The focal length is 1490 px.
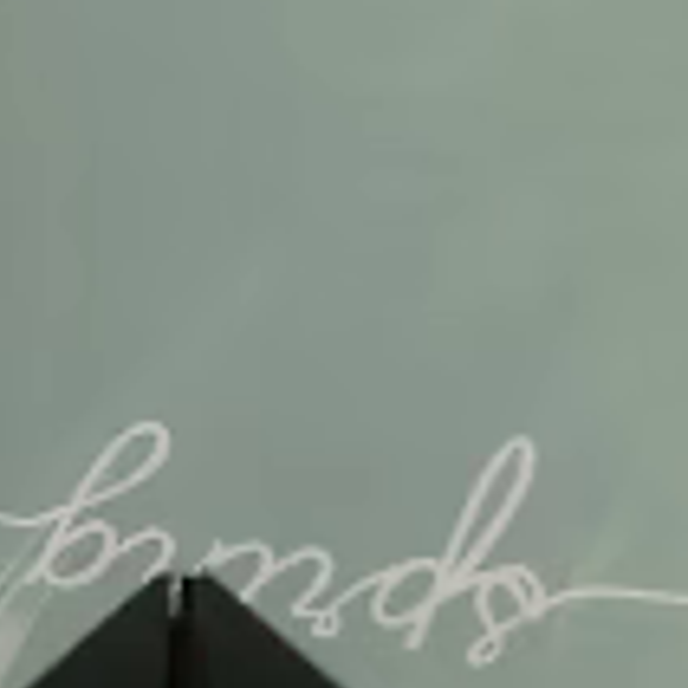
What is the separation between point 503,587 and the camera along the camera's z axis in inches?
10.47

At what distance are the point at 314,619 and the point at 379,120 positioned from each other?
93 millimetres

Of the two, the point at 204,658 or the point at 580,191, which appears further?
the point at 580,191

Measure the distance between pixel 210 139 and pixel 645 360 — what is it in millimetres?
80

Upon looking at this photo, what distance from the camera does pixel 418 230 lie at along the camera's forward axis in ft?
0.82

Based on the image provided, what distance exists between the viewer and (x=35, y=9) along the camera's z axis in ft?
0.81

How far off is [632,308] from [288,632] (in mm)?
87

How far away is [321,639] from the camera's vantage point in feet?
0.91

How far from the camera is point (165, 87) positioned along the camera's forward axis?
0.817ft

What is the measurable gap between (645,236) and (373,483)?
0.06m

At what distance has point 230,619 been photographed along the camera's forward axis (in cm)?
17.6

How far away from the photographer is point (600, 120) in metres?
0.24

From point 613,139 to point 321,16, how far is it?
0.164ft

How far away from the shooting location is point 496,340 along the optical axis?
0.25 metres

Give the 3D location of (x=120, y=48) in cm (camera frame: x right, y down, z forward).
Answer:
(-3.8, -5.0, 24.8)

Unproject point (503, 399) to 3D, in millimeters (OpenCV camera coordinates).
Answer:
(26, 9, 256)

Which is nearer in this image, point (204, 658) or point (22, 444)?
point (204, 658)

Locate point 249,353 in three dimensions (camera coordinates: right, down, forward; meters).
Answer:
(-0.017, 0.002, 0.262)

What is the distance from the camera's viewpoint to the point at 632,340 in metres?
0.25

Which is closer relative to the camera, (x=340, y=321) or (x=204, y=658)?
(x=204, y=658)

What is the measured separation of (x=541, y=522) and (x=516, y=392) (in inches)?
0.93
